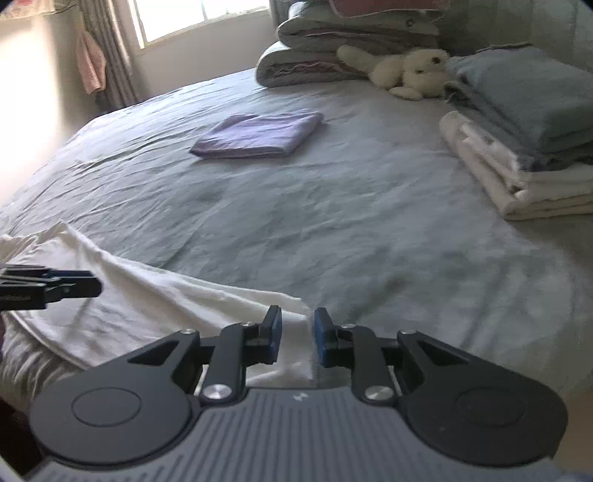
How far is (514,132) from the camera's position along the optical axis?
0.190 metres

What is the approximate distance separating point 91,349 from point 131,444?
21.8cm

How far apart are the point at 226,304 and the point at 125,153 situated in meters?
0.639

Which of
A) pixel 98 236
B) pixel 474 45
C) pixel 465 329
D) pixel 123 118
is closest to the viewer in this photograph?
pixel 465 329

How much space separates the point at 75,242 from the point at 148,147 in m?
0.358

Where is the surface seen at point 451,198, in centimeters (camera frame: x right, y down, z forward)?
(16.1, -5.0, 25.6)

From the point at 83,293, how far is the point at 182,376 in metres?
0.204

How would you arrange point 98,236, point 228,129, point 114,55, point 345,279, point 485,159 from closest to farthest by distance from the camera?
point 345,279 < point 485,159 < point 98,236 < point 228,129 < point 114,55

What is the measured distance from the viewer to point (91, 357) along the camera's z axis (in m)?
0.176

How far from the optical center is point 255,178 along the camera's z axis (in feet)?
1.119

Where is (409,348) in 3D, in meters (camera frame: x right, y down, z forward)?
(0.034, 0.032, 0.076)

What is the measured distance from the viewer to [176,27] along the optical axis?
1.891 m

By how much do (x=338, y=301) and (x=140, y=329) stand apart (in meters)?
0.162

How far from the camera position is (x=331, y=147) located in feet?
1.252

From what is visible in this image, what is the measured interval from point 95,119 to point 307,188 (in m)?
2.073

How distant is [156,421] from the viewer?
4.4cm

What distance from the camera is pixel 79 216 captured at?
1.262 ft

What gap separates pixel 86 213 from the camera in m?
0.382

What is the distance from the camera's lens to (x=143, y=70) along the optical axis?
204.0 centimetres

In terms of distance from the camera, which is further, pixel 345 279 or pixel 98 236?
pixel 98 236

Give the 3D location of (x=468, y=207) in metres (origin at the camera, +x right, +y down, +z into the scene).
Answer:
(0.173, -0.039, 0.242)

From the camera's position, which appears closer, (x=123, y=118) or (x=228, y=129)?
(x=228, y=129)

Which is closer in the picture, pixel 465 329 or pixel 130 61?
pixel 465 329
